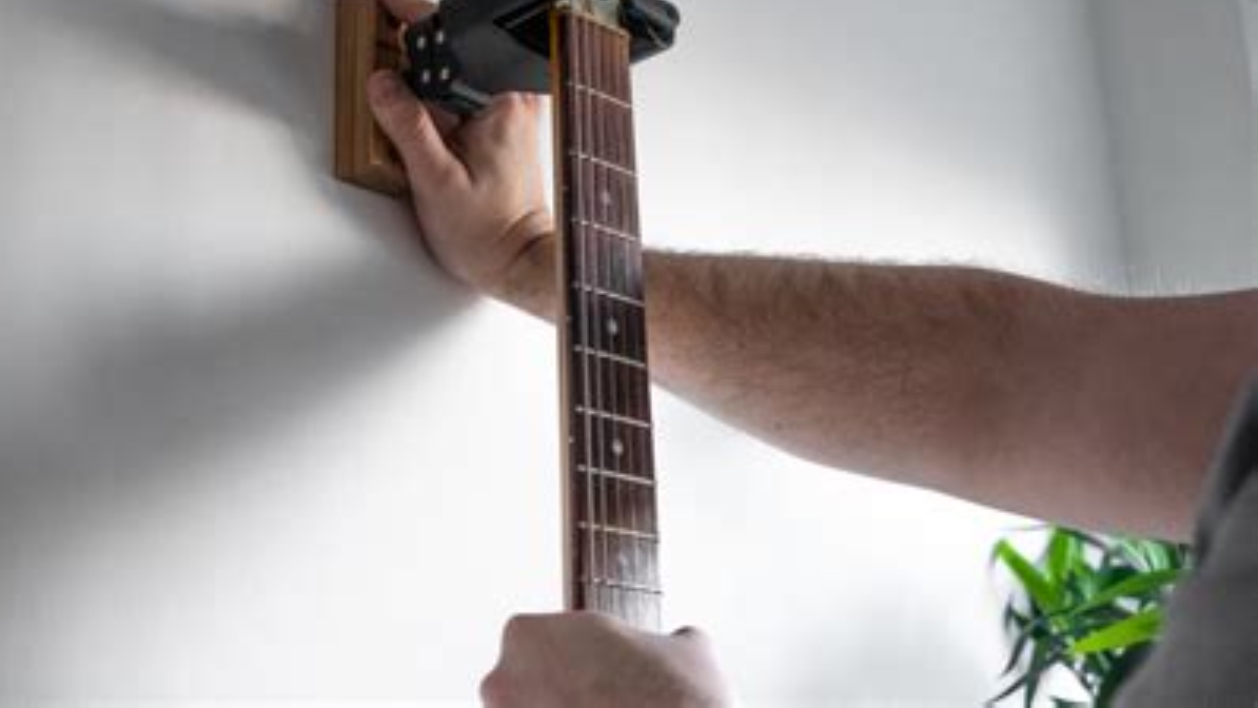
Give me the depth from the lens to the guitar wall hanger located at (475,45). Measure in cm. 115.3
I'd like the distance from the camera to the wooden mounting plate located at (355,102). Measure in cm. 119.6
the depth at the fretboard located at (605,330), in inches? 42.3
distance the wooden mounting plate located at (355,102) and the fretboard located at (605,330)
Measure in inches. 7.9
